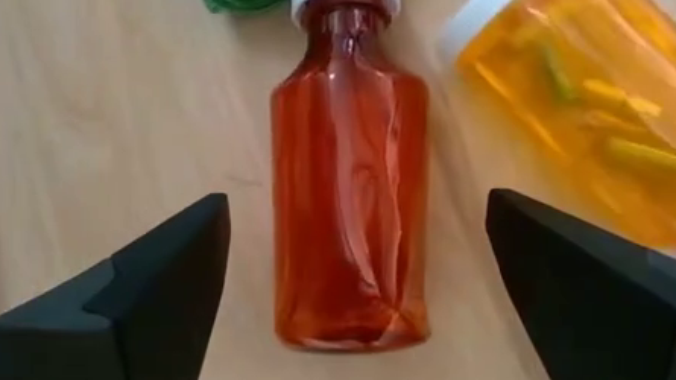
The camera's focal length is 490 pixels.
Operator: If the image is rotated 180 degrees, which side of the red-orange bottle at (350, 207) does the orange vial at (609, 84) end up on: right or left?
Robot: left
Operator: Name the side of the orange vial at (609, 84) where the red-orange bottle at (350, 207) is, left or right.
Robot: left
